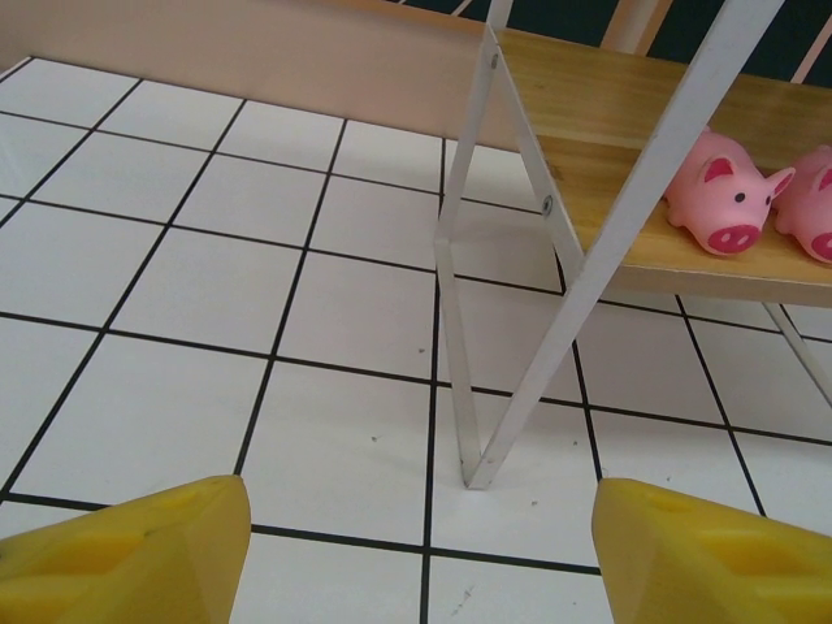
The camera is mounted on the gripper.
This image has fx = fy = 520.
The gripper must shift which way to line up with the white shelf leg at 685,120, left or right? Right
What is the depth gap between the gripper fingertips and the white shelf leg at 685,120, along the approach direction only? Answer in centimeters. ~7.2 centimeters
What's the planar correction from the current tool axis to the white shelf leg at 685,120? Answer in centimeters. Right: 6.8 centimeters, up: 5.9 centimeters
